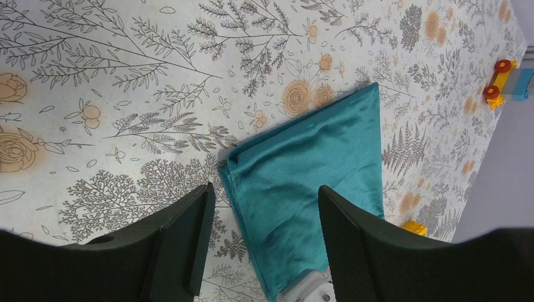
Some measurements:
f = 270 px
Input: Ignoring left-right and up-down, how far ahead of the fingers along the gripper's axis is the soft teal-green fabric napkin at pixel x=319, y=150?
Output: Roughly 13.1 centimetres.
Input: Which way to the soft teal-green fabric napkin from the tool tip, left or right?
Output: Right.
